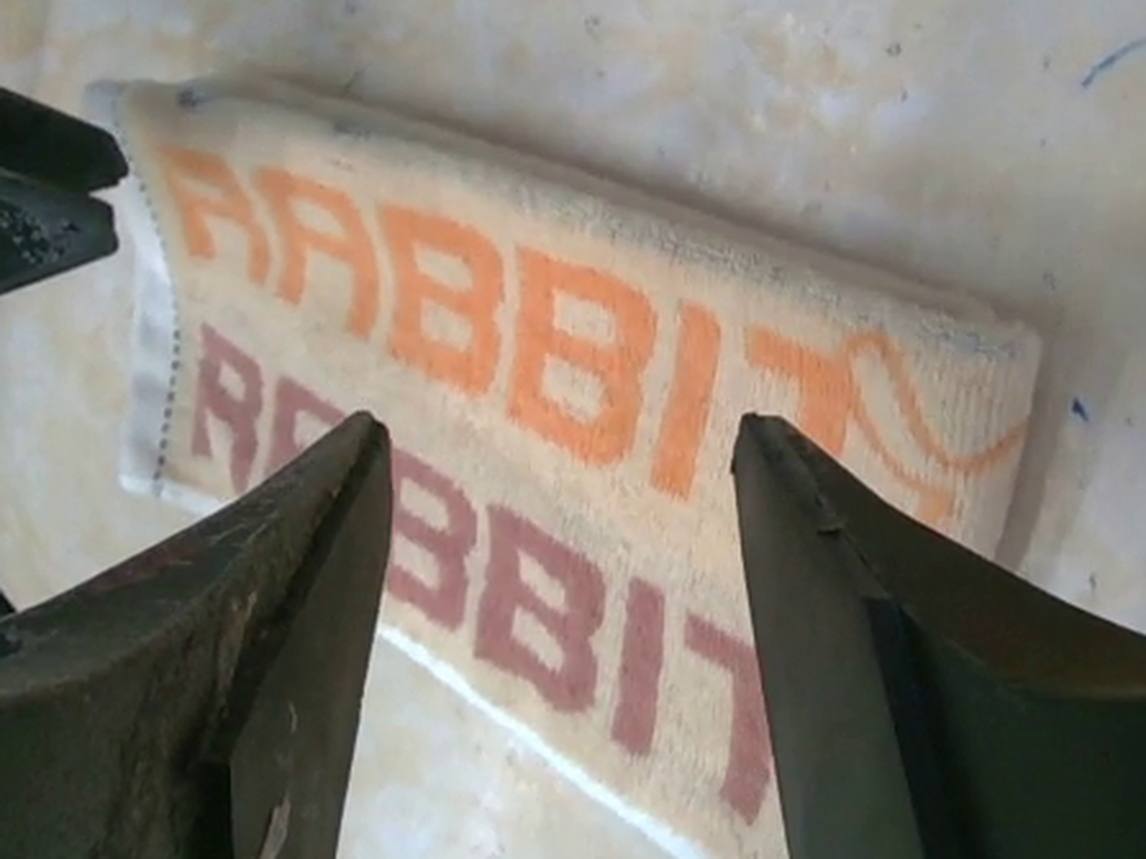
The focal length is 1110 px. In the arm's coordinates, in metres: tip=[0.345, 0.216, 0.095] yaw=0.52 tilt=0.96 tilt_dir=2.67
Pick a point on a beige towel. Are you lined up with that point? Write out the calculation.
Beige towel: at (396, 273)
Spot straight below the gripper: (794, 365)
Offset right in the image ~ -0.103 m
Offset up in the image ~ 0.009 m
Image right, in the arm's axes = (cos(yaw), sin(yaw)) = (cos(0.52), sin(0.52)) = (0.868, 0.497)
Image up, in the arm's axes = (-sin(yaw), cos(yaw)) = (-0.497, 0.868)
Move = offset right * image right + offset up * image up = -0.103 * (0.868, 0.497) + 0.009 * (-0.497, 0.868) = (-0.094, -0.043) m
Goal = tip + move = (0.345, 0.216) + (-0.094, -0.043) = (0.251, 0.173) m
Distance to move = sqrt((-0.094)**2 + (-0.043)**2) = 0.103 m
Lined up (within 0.02 m)? 0.103 >= 0.02, so no
